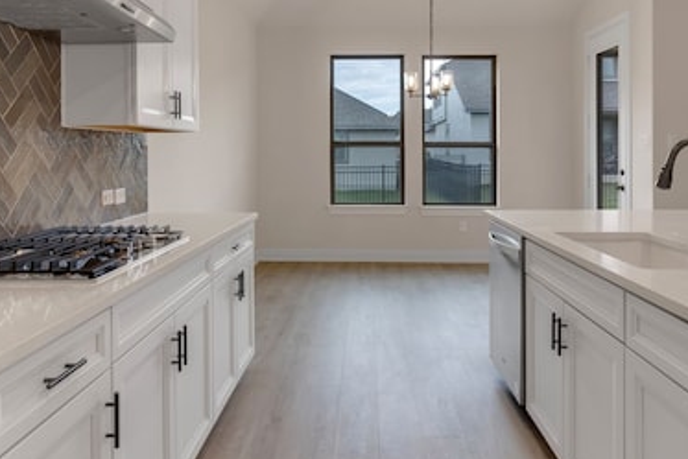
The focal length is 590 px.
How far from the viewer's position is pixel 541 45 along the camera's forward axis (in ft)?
20.9

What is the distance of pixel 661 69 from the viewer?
14.9ft

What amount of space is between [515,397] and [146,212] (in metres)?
2.18

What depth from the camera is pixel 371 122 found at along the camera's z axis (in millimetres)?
6700

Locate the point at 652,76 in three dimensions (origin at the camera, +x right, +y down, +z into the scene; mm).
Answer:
(2436, -1217, 4564)

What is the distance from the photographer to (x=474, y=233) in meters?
6.64

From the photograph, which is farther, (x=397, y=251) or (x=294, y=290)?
(x=397, y=251)

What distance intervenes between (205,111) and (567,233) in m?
3.08

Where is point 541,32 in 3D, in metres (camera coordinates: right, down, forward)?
(2.19, -2.19, 6.34)

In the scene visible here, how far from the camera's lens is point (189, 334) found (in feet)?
7.05

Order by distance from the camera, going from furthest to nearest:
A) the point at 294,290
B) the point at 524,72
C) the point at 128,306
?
the point at 524,72
the point at 294,290
the point at 128,306

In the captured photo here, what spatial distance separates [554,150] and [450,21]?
1.84 m

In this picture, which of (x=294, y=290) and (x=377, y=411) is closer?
(x=377, y=411)

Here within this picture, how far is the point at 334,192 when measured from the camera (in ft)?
22.3

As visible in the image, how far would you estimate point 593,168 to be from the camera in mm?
5966

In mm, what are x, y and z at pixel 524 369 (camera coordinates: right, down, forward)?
(819, 623, 2751)

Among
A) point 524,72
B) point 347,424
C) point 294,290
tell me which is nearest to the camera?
point 347,424

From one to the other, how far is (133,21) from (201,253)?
2.90 feet

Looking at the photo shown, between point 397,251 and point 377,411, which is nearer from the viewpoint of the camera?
point 377,411

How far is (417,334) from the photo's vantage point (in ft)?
13.5

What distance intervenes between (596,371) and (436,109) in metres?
5.07

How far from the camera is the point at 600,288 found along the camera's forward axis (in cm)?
182

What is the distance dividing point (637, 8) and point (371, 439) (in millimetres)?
4122
